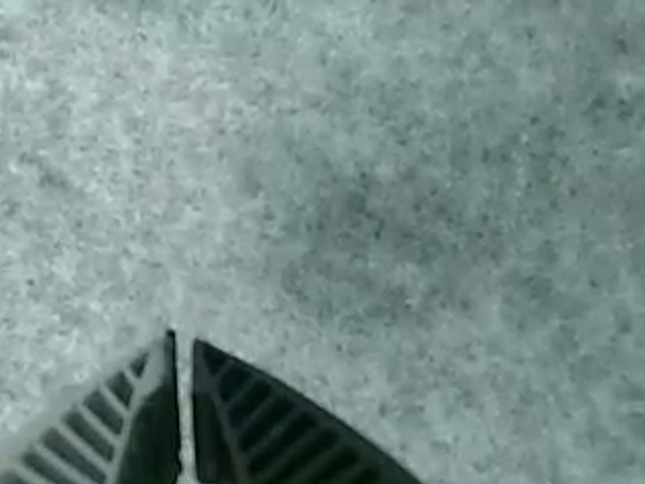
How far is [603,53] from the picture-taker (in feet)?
0.48

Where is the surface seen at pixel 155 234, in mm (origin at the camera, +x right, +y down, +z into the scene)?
(-27, -1, 147)

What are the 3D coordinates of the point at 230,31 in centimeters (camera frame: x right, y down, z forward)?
(-1.4, -3.2, 14.1)

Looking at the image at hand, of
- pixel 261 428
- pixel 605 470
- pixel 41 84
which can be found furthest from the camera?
pixel 605 470

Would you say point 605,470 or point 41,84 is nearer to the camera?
point 41,84

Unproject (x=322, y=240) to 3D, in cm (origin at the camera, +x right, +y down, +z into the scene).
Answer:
(0.0, 0.0, 14.9)

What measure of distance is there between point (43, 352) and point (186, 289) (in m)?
0.03

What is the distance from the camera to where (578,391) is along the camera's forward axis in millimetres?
159

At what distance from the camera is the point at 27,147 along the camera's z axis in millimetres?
142

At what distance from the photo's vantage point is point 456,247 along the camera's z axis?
15.1 cm

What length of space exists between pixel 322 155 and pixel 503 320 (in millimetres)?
41

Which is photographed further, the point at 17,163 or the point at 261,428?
the point at 17,163

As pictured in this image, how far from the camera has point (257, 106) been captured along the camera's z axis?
143 millimetres

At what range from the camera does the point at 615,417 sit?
0.16 meters

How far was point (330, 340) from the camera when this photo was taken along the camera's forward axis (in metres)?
0.15

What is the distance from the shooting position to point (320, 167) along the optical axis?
146 mm

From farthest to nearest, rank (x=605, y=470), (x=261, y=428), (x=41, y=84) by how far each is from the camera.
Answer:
(x=605, y=470) → (x=41, y=84) → (x=261, y=428)

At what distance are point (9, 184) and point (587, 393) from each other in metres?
0.10

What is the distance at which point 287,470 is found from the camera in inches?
3.94

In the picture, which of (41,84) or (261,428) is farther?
(41,84)

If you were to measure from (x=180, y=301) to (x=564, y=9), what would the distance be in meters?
0.08

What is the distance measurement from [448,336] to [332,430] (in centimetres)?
5.3

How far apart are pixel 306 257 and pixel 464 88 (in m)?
0.04
